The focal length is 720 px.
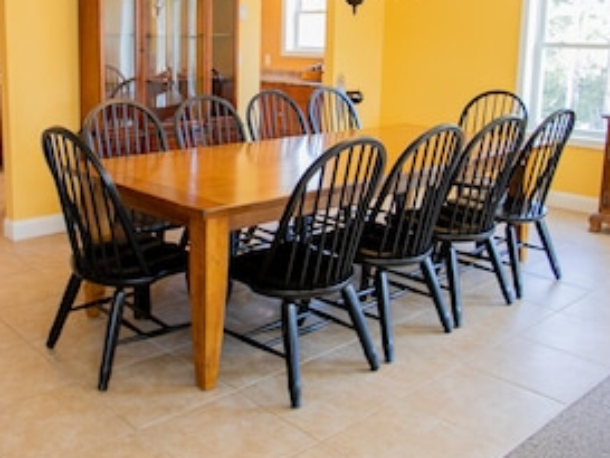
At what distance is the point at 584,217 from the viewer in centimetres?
590

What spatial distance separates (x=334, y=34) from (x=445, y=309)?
3674 mm

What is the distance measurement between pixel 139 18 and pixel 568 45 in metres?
3.46

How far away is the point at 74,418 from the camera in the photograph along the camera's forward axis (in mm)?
2612

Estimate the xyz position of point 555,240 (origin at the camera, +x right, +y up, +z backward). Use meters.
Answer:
(1.70, -0.05, -5.24)

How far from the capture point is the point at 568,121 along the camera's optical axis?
4039 millimetres

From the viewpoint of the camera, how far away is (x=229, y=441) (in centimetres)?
256

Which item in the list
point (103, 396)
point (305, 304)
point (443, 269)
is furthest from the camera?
point (443, 269)

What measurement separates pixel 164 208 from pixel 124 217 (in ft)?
0.59

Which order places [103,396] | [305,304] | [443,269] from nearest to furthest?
[103,396] → [305,304] → [443,269]

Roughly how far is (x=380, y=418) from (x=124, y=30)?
3220 mm

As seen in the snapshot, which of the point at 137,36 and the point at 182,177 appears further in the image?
the point at 137,36

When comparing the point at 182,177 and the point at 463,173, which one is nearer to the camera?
the point at 182,177

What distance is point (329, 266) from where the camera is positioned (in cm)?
287

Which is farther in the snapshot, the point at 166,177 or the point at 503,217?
the point at 503,217

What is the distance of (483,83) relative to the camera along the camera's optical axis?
642 centimetres

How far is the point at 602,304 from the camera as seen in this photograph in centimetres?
402

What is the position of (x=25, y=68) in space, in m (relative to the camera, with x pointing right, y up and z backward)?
(-1.86, 1.07, -4.50)

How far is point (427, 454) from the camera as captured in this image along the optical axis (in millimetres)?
2574

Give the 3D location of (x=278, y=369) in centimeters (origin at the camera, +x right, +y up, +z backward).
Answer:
(-13, -58, -309)

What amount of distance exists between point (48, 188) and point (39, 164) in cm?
20

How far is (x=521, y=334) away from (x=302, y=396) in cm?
126

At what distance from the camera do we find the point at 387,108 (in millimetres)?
7182
